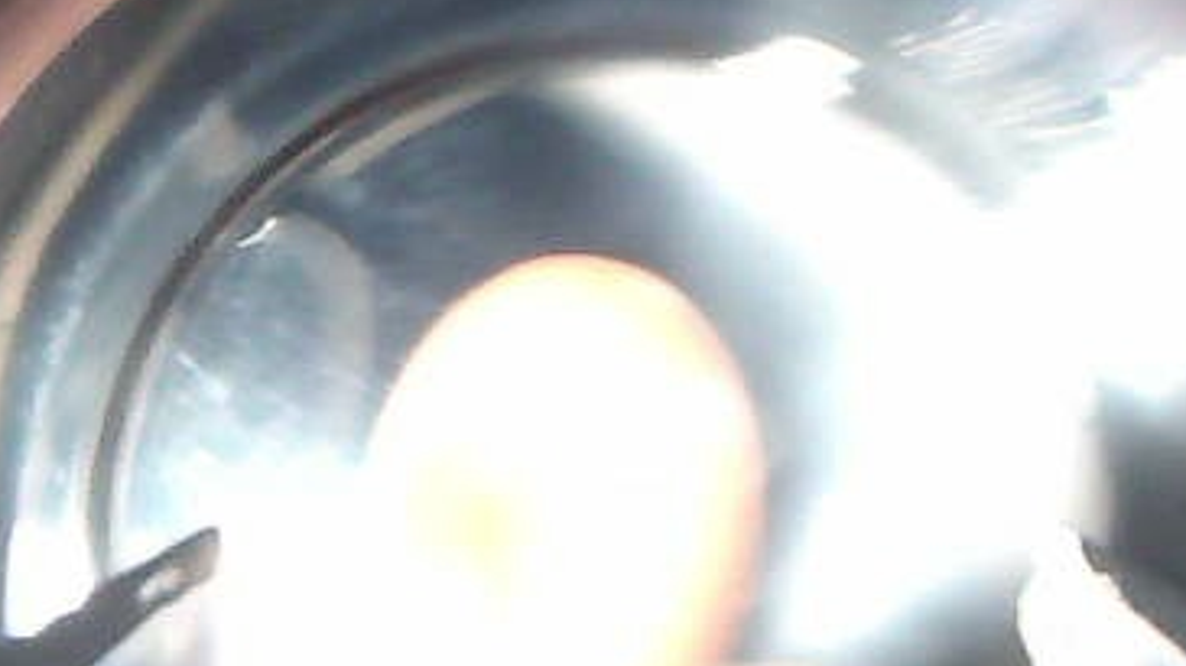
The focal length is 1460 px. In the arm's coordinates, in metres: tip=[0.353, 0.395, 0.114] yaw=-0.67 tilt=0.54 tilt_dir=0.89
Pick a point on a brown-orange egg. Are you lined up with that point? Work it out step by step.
Brown-orange egg: pixel (567, 518)
Spot straight below the gripper: (628, 550)
Offset right in the picture: about -0.009 m
Offset up in the picture: about 0.005 m
Picture right, in the arm's axes = (cos(yaw), sin(yaw)) = (cos(-0.67), sin(-0.67)) = (0.784, -0.621)
Picture up, in the arm's axes = (-sin(yaw), cos(yaw)) = (0.621, 0.784)
Move = offset right * picture right + offset up * picture up = -0.009 * (0.784, -0.621) + 0.005 * (0.621, 0.784) = (-0.004, 0.010) m
New position = tip + move = (0.353, 0.395) + (-0.004, 0.010) = (0.349, 0.405) m
Length of the move = sqrt((-0.004)^2 + 0.010^2) = 0.011 m
Lined up (within 0.02 m)? 0.011 < 0.02, so yes
